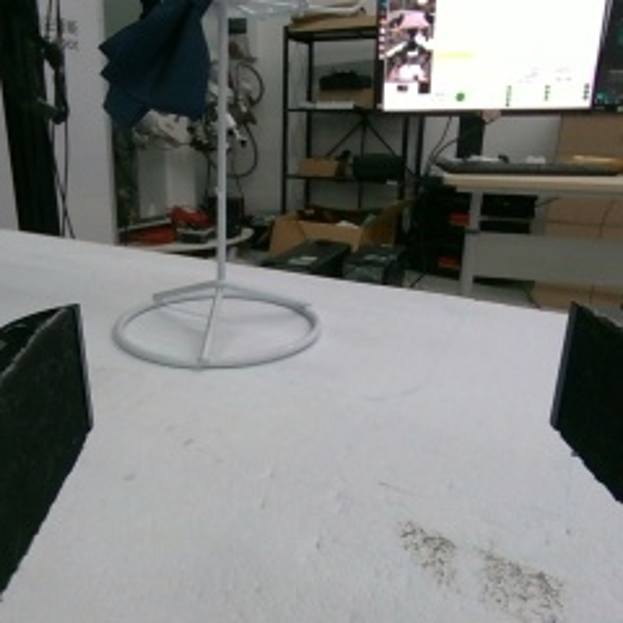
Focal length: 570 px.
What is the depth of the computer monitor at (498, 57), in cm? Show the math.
Real size ≈ 57.3 cm
Edge pixels: (380, 57), (595, 57)
Size in the image = 595 − 380 = 215 px
Distance from the camera = focal length × real size ÷ size in the image = 570 × 57.3 ÷ 215 = 151.9 cm
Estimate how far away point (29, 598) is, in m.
0.17
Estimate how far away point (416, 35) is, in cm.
159.5
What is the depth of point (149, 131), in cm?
289.9
